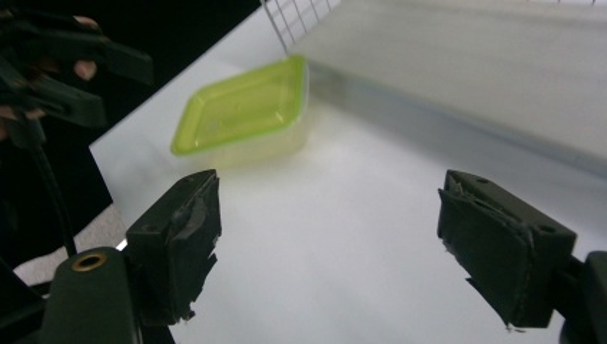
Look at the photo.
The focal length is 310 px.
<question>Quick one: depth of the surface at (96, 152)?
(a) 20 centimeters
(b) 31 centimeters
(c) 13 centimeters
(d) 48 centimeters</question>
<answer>d</answer>
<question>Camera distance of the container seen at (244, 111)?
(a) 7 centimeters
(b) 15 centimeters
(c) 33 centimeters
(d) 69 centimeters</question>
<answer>c</answer>
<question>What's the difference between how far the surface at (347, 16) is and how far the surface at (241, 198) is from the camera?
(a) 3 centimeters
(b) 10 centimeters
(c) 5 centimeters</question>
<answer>b</answer>
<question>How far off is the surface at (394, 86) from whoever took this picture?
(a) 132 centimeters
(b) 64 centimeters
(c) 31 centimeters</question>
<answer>c</answer>
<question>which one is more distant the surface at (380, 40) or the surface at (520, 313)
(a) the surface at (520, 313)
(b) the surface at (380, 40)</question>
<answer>b</answer>
